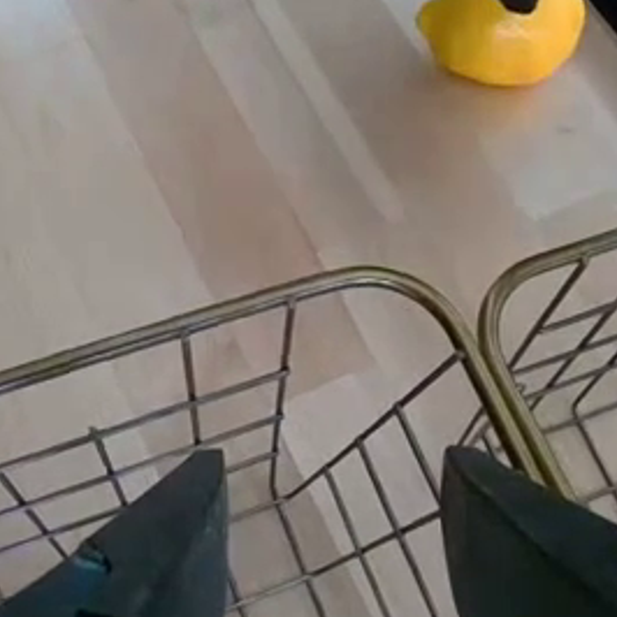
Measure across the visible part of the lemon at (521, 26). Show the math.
Actual size ~ 7.4 cm
Edge pixels: (416, 20), (580, 30)
Size in the image = sqrt((580 - 416)**2 + (30 - 20)**2) = 164 px
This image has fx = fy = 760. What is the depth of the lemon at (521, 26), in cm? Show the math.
Depth = focal length * actual size / size in the image = 760 * 7.4 / 164 = 34.3 cm
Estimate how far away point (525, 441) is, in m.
0.16
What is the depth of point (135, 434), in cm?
28.6
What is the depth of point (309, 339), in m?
0.30
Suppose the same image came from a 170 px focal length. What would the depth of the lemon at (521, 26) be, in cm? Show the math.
Depth = focal length * actual size / size in the image = 170 * 7.4 / 164 = 7.7 cm
